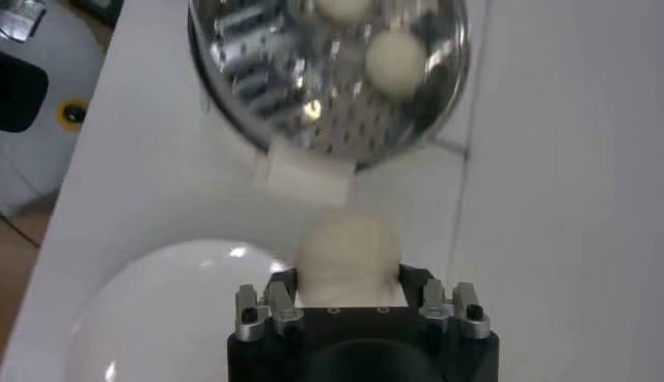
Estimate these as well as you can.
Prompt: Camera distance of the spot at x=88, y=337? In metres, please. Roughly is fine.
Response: 0.40 metres

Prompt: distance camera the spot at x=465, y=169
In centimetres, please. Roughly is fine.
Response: 63 centimetres

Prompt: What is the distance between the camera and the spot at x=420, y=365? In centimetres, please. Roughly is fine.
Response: 13 centimetres

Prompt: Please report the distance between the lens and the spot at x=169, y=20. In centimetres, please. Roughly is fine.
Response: 48 centimetres

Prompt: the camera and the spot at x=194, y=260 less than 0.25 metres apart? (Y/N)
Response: N

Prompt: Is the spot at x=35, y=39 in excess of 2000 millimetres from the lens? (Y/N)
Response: N

